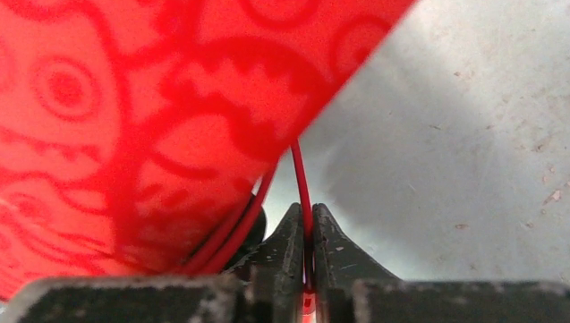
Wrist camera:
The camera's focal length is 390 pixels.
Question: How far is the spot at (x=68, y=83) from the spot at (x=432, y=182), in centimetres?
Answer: 11 cm

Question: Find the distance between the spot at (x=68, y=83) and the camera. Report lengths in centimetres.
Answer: 6 cm

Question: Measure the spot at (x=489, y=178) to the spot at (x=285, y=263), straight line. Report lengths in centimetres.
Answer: 8 cm

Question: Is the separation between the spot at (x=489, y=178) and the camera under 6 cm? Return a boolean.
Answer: false

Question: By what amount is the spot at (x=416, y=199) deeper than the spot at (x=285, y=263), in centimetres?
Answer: 5 cm

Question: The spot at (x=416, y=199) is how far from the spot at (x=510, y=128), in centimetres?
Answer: 4 cm

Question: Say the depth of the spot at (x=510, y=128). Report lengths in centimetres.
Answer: 12 cm

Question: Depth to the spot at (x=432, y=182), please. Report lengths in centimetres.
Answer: 13 cm

